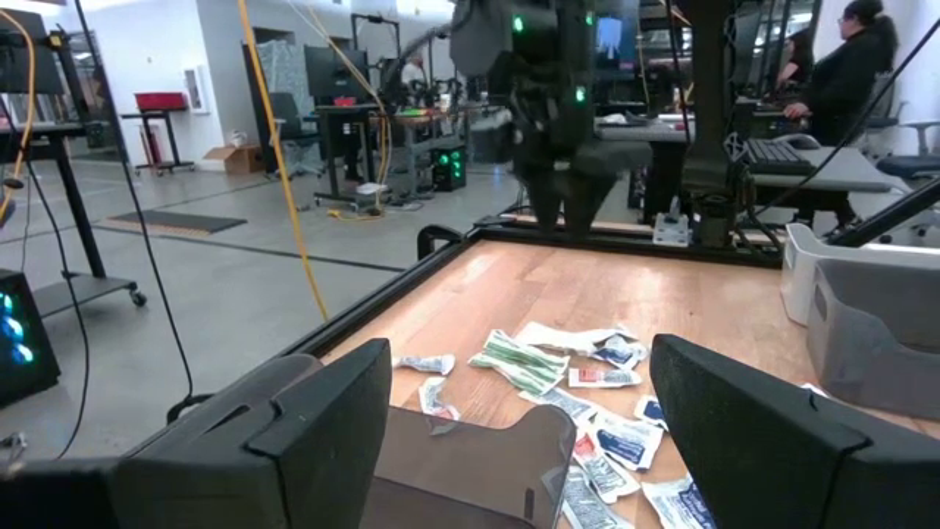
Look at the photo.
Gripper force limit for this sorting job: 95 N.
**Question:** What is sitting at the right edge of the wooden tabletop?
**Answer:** There are plastic bins there, a grey one in front of a white one.

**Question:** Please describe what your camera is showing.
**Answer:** My gripper is over a wooden work surface scattered with small packets, with another dark robot arm beyond it and a busy workspace with desks, screens and people in the background.

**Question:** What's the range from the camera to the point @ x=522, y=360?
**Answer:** 443 mm

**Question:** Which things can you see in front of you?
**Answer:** I can see small printed packets, a wooden tabletop, grey and white bins, dark gripper fingers, cables, desks, monitors and people.

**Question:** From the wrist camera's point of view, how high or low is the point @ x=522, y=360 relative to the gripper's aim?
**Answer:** down 175 mm

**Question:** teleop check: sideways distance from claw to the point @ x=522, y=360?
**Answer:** right 33 mm

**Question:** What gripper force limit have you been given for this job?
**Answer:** My gripper force limit is 95 N.

